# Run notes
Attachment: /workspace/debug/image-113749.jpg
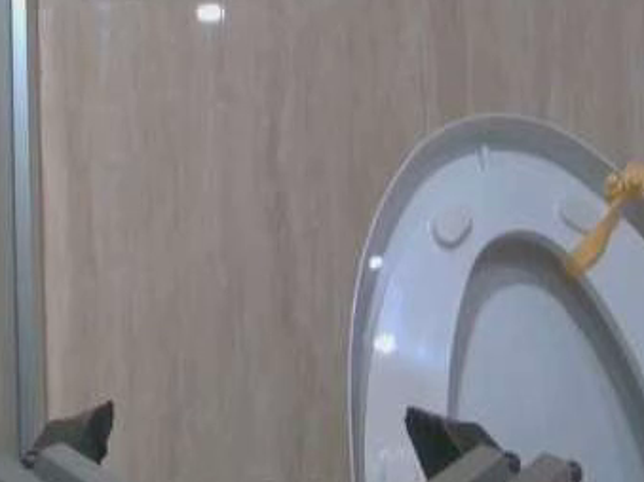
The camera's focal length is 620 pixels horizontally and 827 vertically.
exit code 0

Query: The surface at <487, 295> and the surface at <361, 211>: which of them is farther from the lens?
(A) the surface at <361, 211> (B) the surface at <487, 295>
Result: A
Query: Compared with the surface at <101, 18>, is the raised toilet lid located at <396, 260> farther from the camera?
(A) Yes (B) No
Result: B
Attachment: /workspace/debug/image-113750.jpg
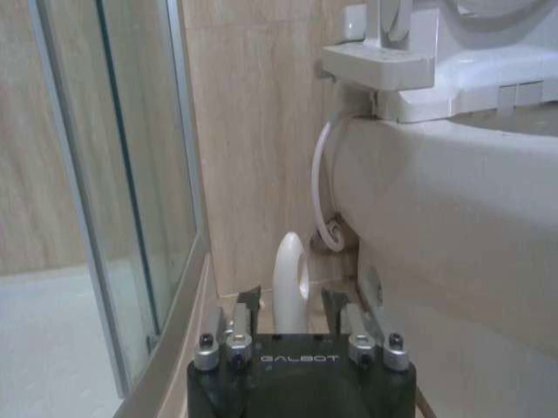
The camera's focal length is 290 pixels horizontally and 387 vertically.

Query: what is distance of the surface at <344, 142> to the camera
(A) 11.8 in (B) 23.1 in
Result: B
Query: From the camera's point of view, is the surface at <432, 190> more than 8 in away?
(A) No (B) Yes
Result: B
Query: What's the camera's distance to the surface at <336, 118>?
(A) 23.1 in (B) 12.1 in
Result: A
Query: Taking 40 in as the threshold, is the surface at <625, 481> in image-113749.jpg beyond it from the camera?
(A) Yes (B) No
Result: B
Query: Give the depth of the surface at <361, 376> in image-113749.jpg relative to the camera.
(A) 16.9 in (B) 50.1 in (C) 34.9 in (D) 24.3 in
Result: D
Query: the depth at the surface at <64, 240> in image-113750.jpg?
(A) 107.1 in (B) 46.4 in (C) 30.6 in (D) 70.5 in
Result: C
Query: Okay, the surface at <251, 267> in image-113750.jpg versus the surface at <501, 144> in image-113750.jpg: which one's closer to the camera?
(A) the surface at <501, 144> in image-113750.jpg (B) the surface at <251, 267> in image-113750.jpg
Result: A
